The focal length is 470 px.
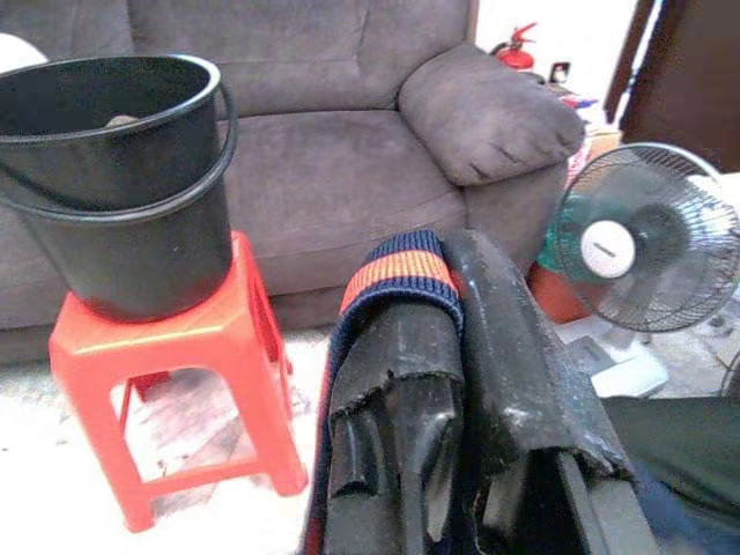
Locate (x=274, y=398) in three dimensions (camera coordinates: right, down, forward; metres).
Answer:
(-0.151, 0.201, 0.737)

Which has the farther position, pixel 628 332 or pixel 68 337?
pixel 628 332

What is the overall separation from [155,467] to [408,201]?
725 millimetres

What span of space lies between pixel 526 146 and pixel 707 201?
313mm

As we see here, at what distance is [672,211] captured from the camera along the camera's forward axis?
0.82 m

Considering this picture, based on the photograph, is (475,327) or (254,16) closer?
(475,327)

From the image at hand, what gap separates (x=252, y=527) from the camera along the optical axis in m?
0.84

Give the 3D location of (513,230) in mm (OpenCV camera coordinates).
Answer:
(313, -88, 1018)

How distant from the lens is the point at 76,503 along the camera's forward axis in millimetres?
869

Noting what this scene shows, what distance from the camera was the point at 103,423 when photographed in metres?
0.68

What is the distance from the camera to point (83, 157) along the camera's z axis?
17.61 inches

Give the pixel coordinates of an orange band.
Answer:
[398, 267]

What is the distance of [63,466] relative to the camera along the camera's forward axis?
0.92m

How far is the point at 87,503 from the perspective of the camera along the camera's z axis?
0.87 metres

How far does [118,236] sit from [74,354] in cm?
19.7

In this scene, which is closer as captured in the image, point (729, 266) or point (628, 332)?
point (729, 266)

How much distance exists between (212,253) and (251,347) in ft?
0.47

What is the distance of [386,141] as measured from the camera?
106.0 cm
